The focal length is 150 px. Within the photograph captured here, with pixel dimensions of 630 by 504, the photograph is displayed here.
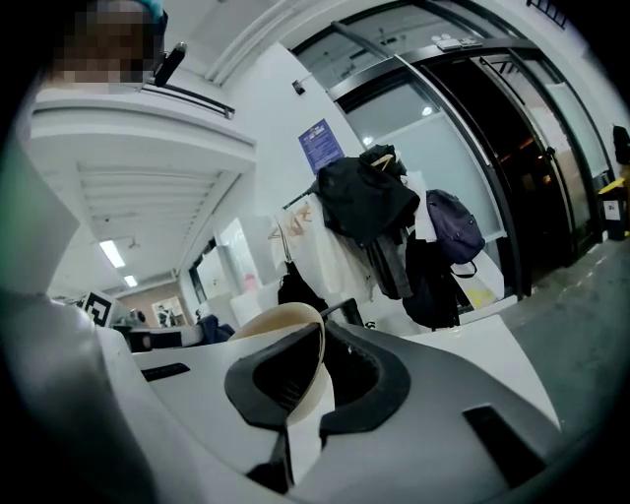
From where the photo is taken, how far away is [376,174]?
2.101 feet

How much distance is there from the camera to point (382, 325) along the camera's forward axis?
1.077 m

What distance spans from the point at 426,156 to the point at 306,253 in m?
1.389

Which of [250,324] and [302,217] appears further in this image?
[302,217]

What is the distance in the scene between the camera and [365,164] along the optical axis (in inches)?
27.10

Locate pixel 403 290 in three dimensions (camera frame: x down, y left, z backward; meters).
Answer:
(0.196, -0.394, -0.661)

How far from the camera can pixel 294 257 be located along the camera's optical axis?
101.4 cm

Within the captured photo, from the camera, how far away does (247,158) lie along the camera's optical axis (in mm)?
1380

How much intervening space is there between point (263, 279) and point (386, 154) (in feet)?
4.023

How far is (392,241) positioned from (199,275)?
224.6 centimetres

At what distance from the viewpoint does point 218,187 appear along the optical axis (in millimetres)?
1778

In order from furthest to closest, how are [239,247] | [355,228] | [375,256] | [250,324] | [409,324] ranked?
1. [239,247]
2. [409,324]
3. [375,256]
4. [355,228]
5. [250,324]

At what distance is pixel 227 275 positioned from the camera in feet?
4.334

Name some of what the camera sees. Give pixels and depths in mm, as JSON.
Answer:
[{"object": "cream-coloured bowl wall", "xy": [282, 317], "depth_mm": 136}]

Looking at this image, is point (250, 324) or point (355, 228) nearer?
point (250, 324)

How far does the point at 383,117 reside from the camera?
1.138 metres

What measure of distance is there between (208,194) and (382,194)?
8.280 feet

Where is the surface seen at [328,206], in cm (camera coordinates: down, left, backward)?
(-23.7, -3.1, -76.9)
